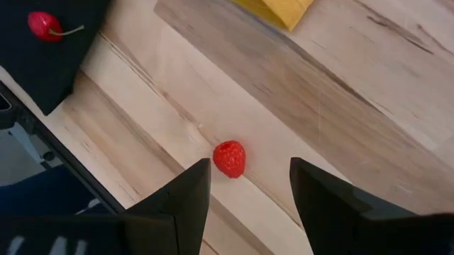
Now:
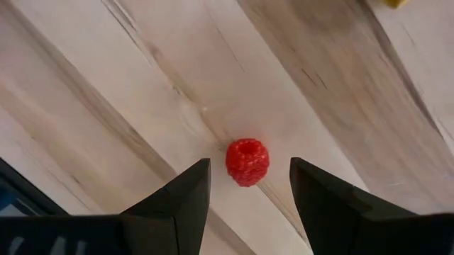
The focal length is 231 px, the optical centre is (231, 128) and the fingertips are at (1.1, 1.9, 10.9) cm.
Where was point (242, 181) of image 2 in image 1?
[229, 172]
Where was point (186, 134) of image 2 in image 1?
[192, 145]
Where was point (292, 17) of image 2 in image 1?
[237, 53]
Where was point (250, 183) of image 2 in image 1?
[236, 173]
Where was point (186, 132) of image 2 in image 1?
[192, 144]
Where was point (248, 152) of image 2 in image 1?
[224, 147]
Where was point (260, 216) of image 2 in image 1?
[259, 207]
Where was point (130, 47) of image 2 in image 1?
[153, 94]
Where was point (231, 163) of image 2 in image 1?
[216, 158]
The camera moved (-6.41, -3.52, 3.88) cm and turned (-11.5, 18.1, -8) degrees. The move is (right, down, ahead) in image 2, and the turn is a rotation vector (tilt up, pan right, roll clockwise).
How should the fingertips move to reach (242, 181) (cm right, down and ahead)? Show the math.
Same point in image 1: (229, 172)
Lens distortion: small
Corrected for the turn = (229, 172) rotated by (11.5, -18.1, 8) degrees = (151, 120)
Shift in x = 151 - 242 = -91 px
Pixels from centre = 151 - 231 = -80 px
Depth = (focal length * move right - pixels from centre * move ahead) / shift = (231 * (-6.41) - (-80) * 3.88) / (-91) = (-1480.71 - (-310.4)) / (-91) = -1170.31 / (-91) = 12.9 cm
Right of the camera = (x - centre x) * depth / focal length = (242 - 231) * 12.9 / 231 = 0.6 cm
Down from the camera = (y - centre y) * depth / focal length = (181 - 128) * 12.9 / 231 = 3.0 cm
From the fingertips = (right, down, depth) - fingertips = (0.6, 3.0, 12.9) - (1.1, 1.9, 10.9) = (-0.5, 1.1, 2.0) cm
Between the fingers? maybe
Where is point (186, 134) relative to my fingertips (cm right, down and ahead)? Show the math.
Same point in image 1: (192, 145)
Lens distortion: small
Corrected for the turn = (192, 145) rotated by (11.5, -18.1, 8) degrees = (110, 86)
Shift in x = 110 - 186 = -76 px
Pixels from centre = 110 - 231 = -121 px
Depth = (focal length * move right - pixels from centre * move ahead) / shift = (231 * (-6.41) - (-121) * 3.88) / (-76) = (-1480.71 - (-469.48)) / (-76) = -1011.23 / (-76) = 13.3 cm
Right of the camera = (x - centre x) * depth / focal length = (186 - 231) * 13.3 / 231 = -2.6 cm
Down from the camera = (y - centre y) * depth / focal length = (134 - 128) * 13.3 / 231 = 0.3 cm
From the fingertips = (right, down, depth) - fingertips = (-2.6, 0.3, 13.3) - (1.1, 1.9, 10.9) = (-3.7, -1.6, 2.4) cm
Between the fingers? no
